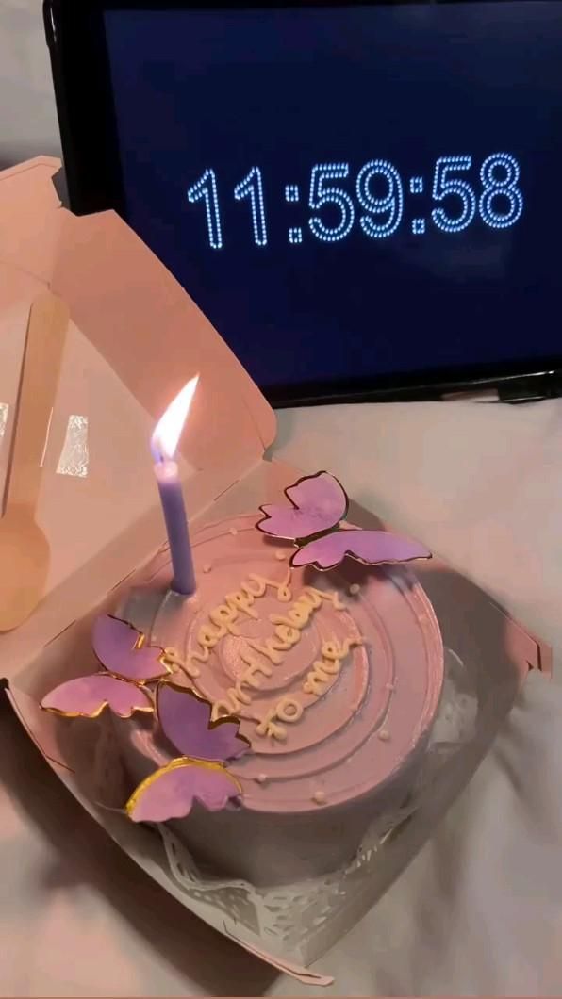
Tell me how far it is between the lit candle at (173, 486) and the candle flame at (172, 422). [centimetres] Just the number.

1.9

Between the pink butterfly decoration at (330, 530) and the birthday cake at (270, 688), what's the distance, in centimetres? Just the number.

6.5

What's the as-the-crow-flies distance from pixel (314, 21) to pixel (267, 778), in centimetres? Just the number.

29.2

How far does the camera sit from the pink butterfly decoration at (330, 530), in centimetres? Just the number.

46.1

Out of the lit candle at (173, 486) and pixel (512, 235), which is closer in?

lit candle at (173, 486)

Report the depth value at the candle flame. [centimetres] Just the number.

41.6

